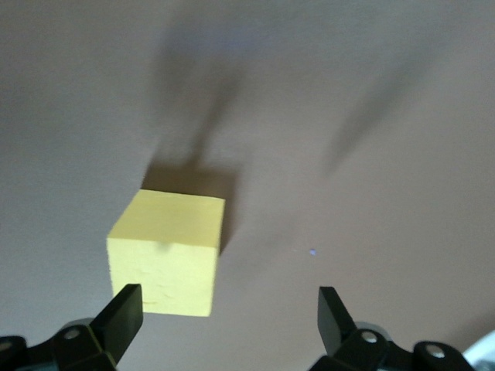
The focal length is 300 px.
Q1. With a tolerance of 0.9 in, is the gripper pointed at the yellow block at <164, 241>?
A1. No.

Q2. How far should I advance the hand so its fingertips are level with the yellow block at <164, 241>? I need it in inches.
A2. 0.3 in.

